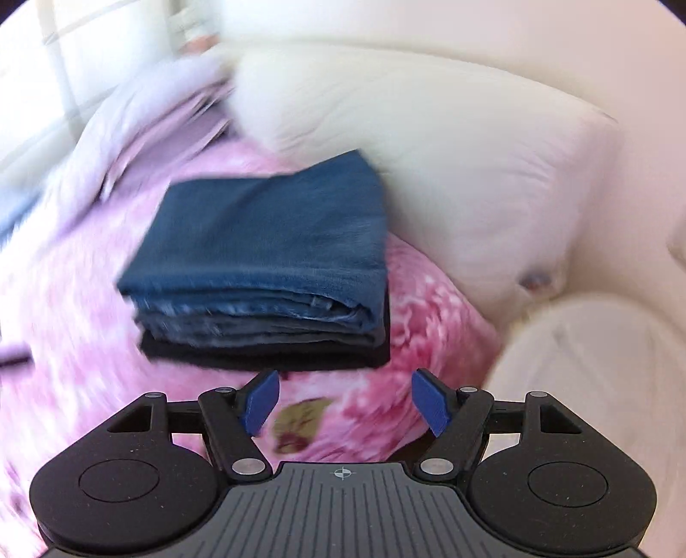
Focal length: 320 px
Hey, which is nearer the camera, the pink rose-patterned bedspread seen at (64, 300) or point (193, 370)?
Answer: point (193, 370)
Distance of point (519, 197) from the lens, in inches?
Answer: 13 in
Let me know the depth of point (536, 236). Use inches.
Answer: 14 in
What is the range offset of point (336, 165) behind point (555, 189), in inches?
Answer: 4 in
